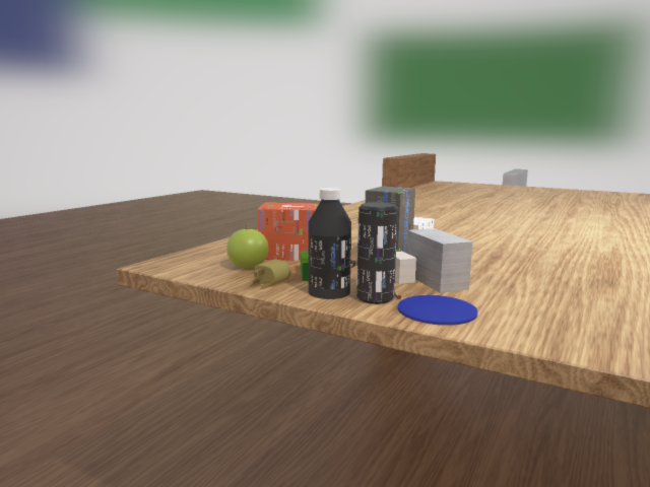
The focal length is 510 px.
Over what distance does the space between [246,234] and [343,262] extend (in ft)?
0.68

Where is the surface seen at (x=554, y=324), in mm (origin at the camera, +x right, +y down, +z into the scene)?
(284, 100, 630)

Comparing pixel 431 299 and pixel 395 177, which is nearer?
pixel 431 299

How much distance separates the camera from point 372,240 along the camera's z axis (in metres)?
0.67

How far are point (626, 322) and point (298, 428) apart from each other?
1050 mm

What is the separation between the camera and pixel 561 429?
58.39 inches

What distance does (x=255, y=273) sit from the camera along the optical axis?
0.75 m

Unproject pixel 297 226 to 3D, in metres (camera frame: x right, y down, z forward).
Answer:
(-0.050, -0.030, 0.904)

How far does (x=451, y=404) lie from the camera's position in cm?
161.4

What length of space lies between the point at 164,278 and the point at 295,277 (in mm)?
207

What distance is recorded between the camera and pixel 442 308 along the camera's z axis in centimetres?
66.8

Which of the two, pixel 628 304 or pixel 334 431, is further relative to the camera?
pixel 334 431

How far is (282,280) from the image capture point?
2.556 feet

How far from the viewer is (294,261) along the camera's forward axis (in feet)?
2.99

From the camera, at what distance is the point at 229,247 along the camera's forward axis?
84.2 cm

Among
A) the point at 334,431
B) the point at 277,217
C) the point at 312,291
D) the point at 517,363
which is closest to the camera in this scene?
the point at 517,363

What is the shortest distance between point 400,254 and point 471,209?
786mm

